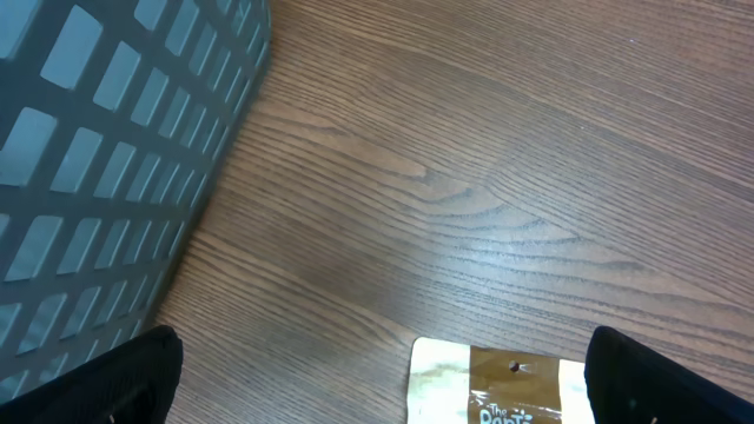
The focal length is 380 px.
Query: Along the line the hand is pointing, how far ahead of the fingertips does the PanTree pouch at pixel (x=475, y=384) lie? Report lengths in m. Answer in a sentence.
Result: The approach-axis offset between the TCP and the PanTree pouch at pixel (x=475, y=384) is 0.126m.
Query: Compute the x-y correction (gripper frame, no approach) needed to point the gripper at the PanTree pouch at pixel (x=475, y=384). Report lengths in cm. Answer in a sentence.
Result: Aligning the claw with the PanTree pouch at pixel (x=475, y=384) in the gripper's frame takes 7.2cm to the right and 16.5cm down.
